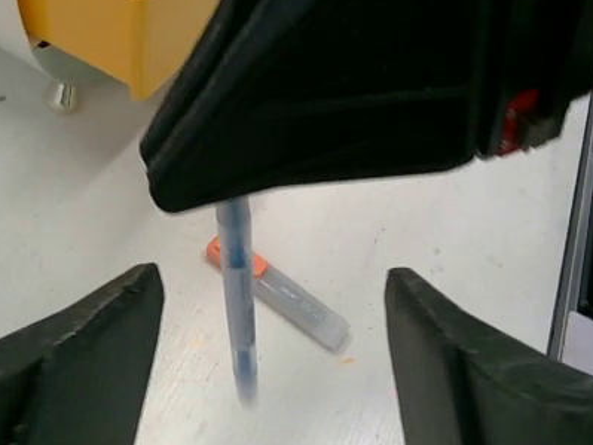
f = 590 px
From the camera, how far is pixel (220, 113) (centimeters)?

12.9

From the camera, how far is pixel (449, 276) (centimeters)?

47.3

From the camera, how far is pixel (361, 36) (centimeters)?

12.0

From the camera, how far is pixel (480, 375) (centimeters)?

8.0

